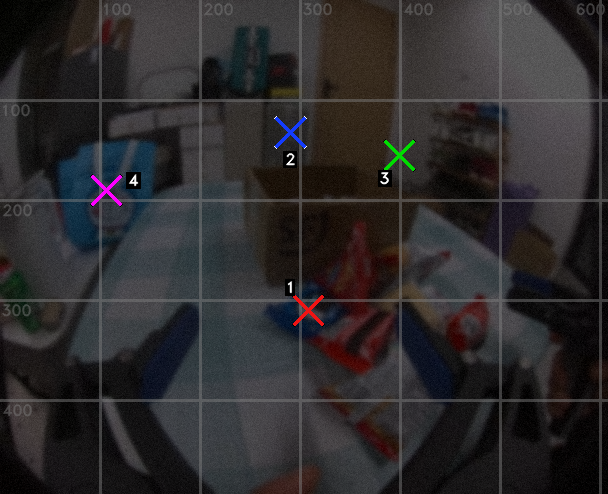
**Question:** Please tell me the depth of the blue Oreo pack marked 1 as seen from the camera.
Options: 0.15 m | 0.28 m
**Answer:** 0.28 m

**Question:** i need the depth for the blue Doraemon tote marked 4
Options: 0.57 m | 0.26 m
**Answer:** 0.57 m

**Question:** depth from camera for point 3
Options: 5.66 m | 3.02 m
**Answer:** 3.02 m

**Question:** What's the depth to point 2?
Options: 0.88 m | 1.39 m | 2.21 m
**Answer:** 2.21 m

